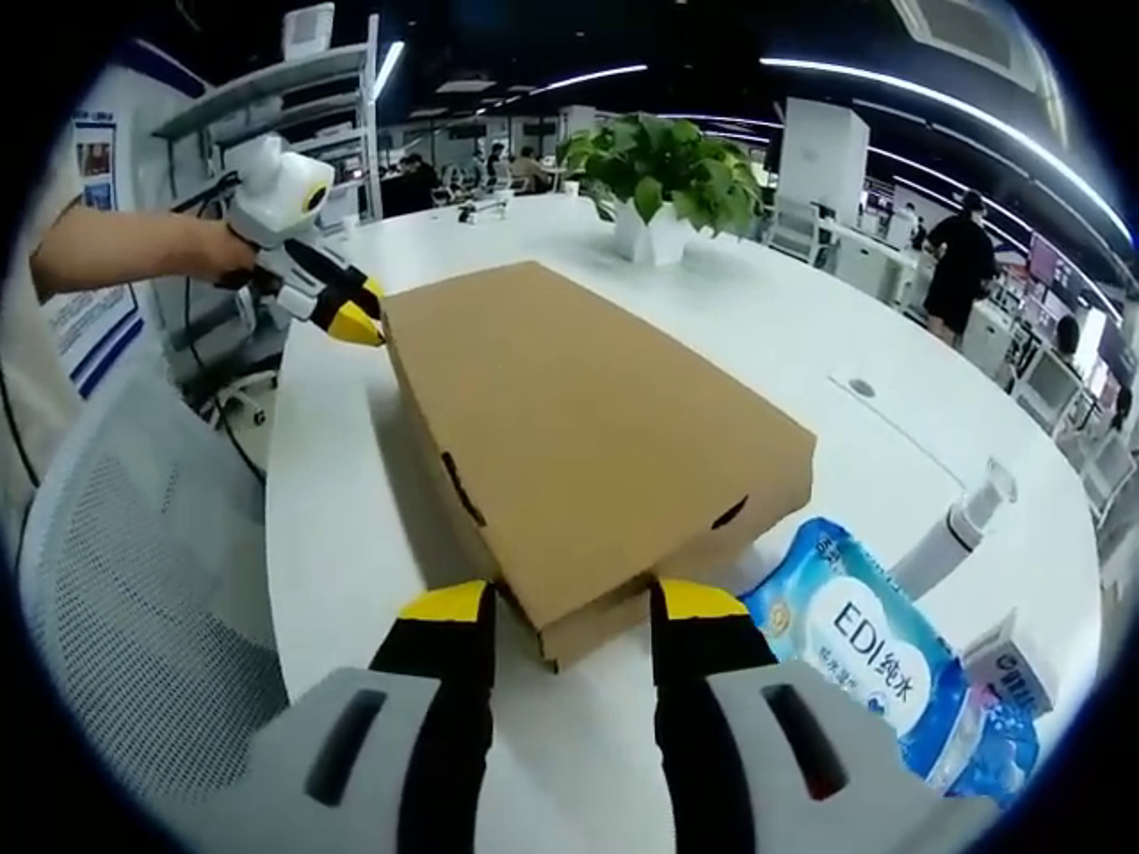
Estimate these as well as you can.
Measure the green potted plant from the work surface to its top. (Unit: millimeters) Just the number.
259
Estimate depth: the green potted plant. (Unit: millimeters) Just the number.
509
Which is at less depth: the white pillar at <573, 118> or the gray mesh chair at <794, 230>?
gray mesh chair
